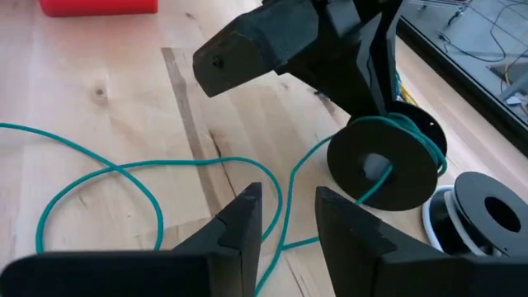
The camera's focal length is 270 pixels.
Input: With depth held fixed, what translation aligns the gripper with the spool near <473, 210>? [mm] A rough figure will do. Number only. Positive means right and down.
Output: +126, +43
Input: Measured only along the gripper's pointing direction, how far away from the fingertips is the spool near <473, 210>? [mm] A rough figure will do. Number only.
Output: 53
